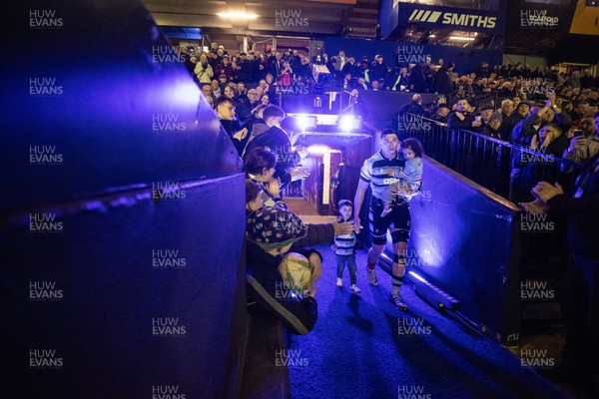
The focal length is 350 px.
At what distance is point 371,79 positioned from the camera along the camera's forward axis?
45.6 ft

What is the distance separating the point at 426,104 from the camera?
11.9 meters

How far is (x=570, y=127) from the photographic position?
7.60 metres

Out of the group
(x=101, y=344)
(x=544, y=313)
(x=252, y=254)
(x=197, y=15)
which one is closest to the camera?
(x=101, y=344)

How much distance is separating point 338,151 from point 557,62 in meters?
25.2

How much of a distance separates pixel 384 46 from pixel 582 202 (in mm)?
17364

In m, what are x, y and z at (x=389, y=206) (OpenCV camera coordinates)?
(1.30, 0.11, 5.02)

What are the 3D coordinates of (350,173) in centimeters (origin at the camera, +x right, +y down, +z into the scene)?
(109, -56, 741)

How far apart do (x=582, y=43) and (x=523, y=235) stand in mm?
29392

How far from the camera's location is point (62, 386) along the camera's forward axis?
49cm

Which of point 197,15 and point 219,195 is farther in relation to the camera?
point 197,15

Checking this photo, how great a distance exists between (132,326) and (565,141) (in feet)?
23.3

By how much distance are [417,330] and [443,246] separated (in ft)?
4.53

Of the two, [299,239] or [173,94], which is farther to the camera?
[299,239]

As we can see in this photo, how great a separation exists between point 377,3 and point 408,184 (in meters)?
18.5

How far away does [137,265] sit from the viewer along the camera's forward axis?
750mm

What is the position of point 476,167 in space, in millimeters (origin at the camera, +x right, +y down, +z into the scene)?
(2986, -547, 5887)

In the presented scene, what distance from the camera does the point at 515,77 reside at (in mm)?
17531

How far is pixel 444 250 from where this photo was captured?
500 centimetres

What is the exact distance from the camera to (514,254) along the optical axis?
372 cm

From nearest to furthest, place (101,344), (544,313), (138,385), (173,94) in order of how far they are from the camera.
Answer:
(101,344), (138,385), (173,94), (544,313)

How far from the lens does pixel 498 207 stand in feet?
12.8

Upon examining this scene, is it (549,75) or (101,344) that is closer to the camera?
(101,344)
